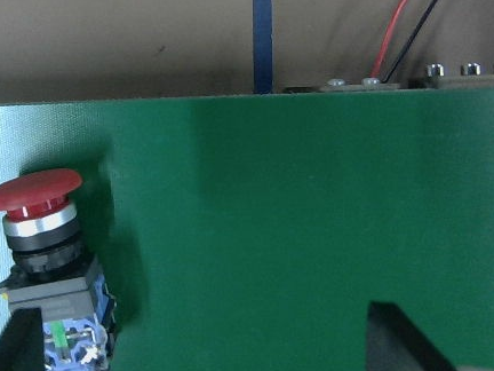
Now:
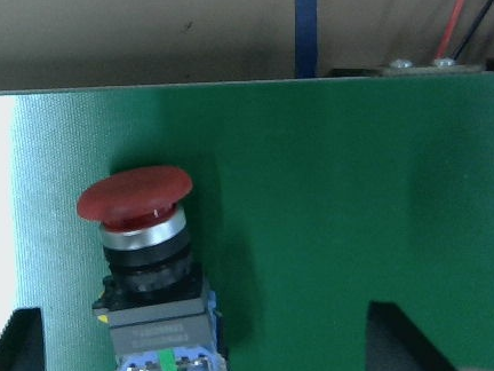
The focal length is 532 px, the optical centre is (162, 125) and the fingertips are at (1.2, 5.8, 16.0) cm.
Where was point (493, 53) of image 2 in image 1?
[418, 74]
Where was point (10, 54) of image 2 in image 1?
[1, 72]
